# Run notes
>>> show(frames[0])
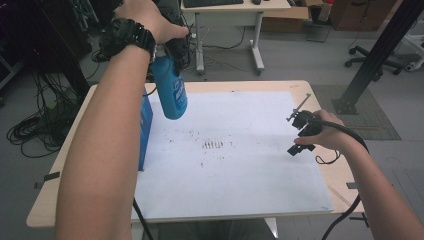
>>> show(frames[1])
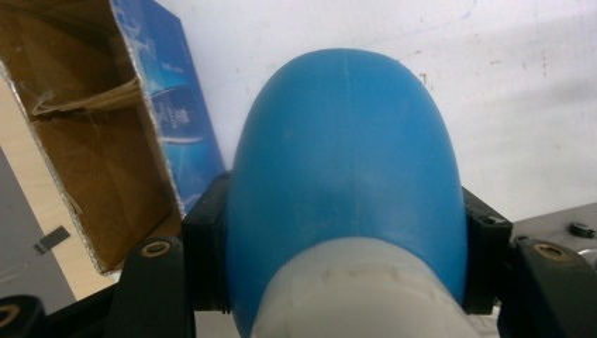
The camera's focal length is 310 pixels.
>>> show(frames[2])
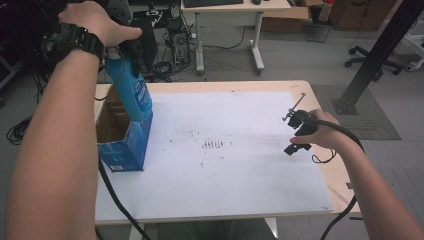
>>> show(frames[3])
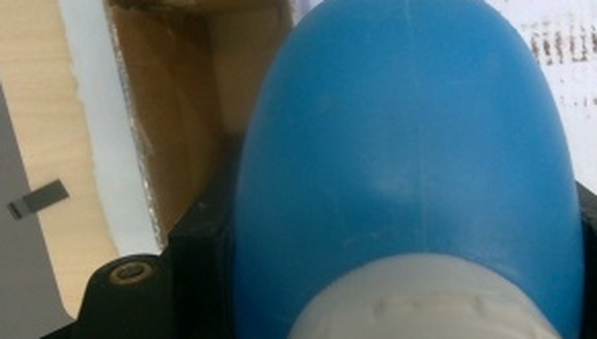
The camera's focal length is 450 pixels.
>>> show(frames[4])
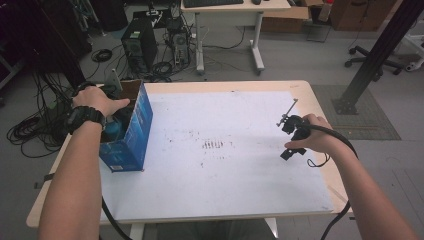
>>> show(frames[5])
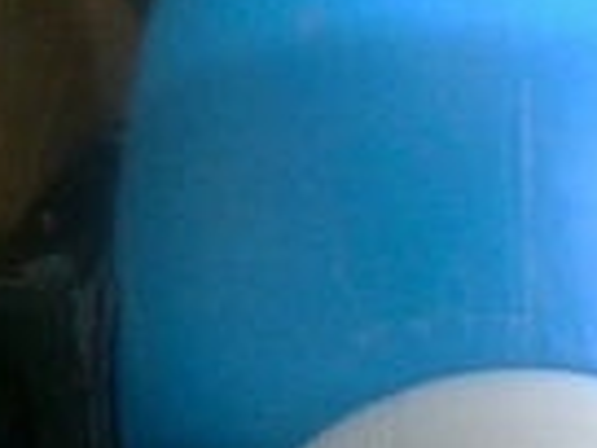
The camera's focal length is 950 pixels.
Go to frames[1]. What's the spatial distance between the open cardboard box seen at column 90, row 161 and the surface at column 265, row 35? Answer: 249 mm
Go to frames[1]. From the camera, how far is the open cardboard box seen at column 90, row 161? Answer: 302 mm
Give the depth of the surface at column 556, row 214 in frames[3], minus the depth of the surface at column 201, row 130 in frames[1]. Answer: -294 mm
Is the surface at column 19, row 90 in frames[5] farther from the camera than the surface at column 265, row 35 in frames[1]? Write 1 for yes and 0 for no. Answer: 0
